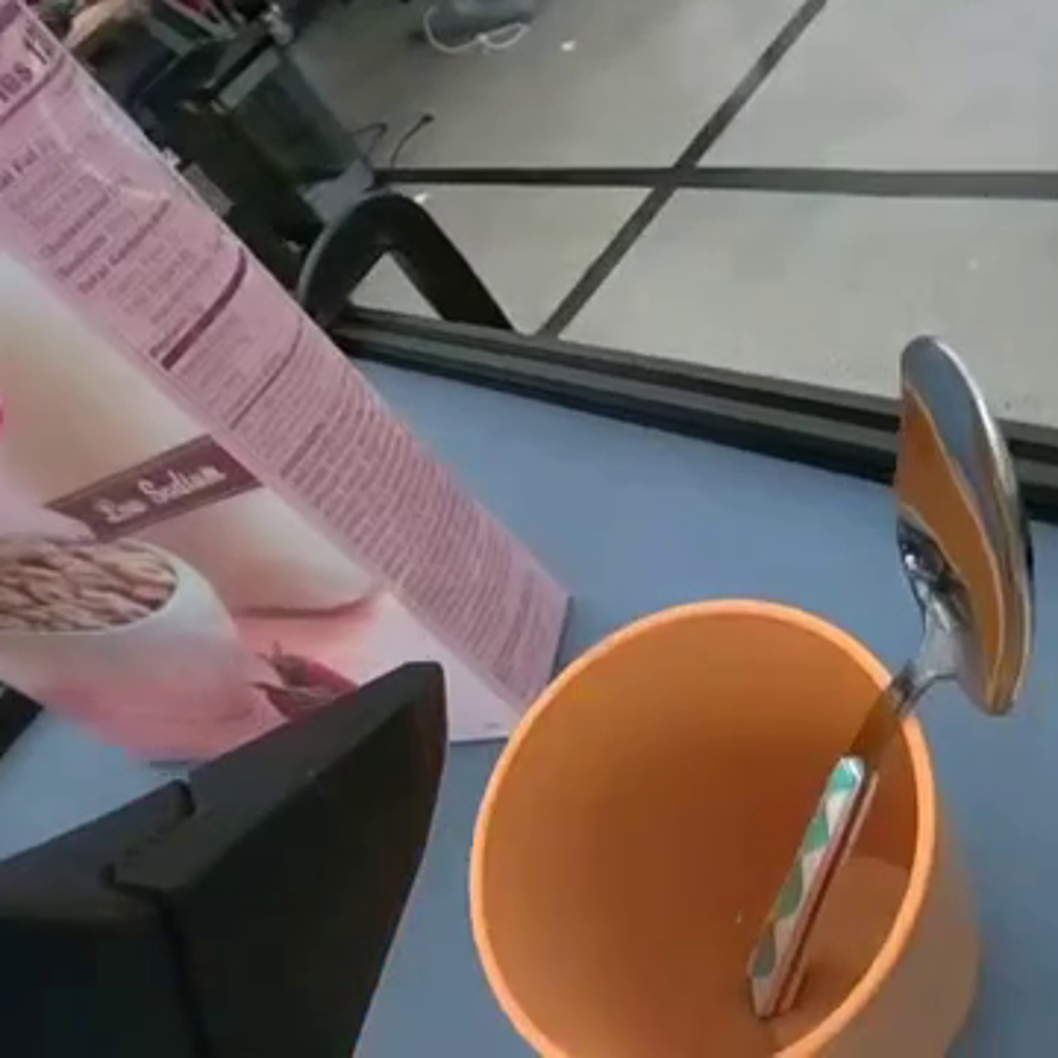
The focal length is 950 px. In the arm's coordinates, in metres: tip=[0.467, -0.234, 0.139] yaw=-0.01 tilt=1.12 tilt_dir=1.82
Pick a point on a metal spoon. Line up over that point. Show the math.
Metal spoon: at (956, 530)
Going straight down, the gripper lands at: (1001, 975)
Gap right in the image ~ 0.025 m (as if seen from straight overhead; perspective puts the point's pixel left of the landing spot)
Gap up in the image ~ 0.014 m
Image right, in the arm's axes = (cos(yaw), sin(yaw)) = (cos(-0.01), sin(-0.01)) = (1.000, -0.010)
Image up, in the arm's axes = (-sin(yaw), cos(yaw)) = (0.010, 1.000)
Move = gap right * image right + gap up * image up = 0.025 * (1.000, -0.010) + 0.014 * (0.010, 1.000) = (0.025, 0.014) m
New position = tip + move = (0.467, -0.234) + (0.025, 0.014) = (0.492, -0.220) m
Distance to move = sqrt(0.025**2 + 0.014**2) = 0.029 m
Lined up before the move (within 0.02 m)? 0.029 >= 0.02, so no
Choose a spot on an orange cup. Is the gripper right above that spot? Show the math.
Orange cup: at (706, 839)
Going straight down, the gripper lands at: (1001, 975)
Gap right in the image ~ -0.045 m
Gap up in the image ~ 0.020 m
Image right, in the arm's axes = (cos(yaw), sin(yaw)) = (cos(-0.01), sin(-0.01)) = (1.000, -0.010)
Image up, in the arm's axes = (-sin(yaw), cos(yaw)) = (0.010, 1.000)
Move = gap right * image right + gap up * image up = -0.045 * (1.000, -0.010) + 0.020 * (0.010, 1.000) = (-0.045, 0.020) m
New position = tip + move = (0.467, -0.234) + (-0.045, 0.020) = (0.422, -0.214) m
Distance to move = sqrt((-0.045)**2 + 0.020**2) = 0.049 m
Lined up (within 0.02 m)? 0.049 >= 0.02, so no
